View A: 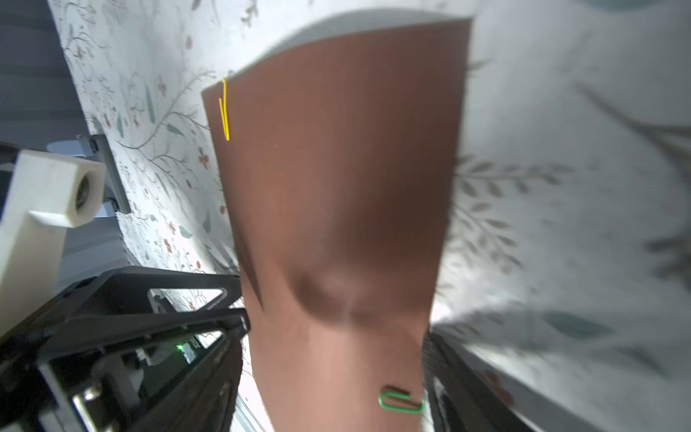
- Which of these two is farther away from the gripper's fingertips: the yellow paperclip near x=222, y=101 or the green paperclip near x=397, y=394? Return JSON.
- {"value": "yellow paperclip"}
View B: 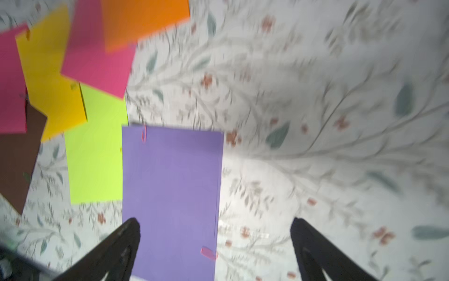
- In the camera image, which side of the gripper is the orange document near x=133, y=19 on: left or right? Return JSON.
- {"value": "left"}
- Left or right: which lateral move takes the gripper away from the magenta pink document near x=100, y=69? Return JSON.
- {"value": "right"}
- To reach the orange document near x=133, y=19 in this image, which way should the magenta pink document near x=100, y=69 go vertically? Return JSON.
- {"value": "up"}
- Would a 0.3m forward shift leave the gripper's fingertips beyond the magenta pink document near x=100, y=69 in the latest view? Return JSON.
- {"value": true}
